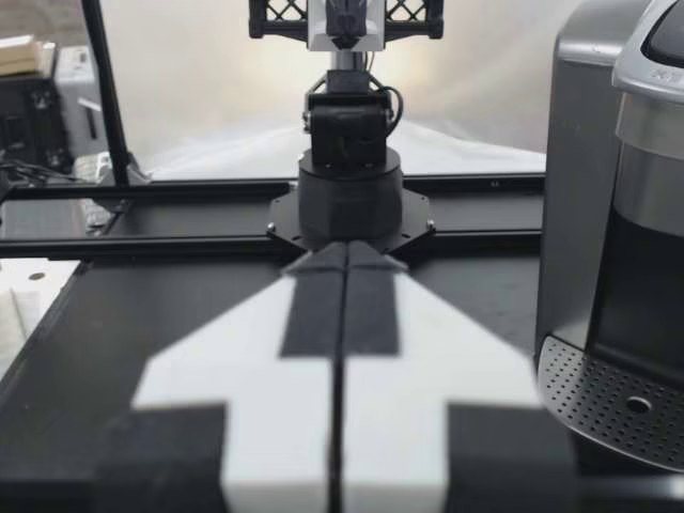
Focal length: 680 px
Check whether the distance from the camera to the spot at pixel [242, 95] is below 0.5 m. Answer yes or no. No
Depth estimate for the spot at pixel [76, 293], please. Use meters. 0.738
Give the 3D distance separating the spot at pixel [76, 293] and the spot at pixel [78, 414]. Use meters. 0.206
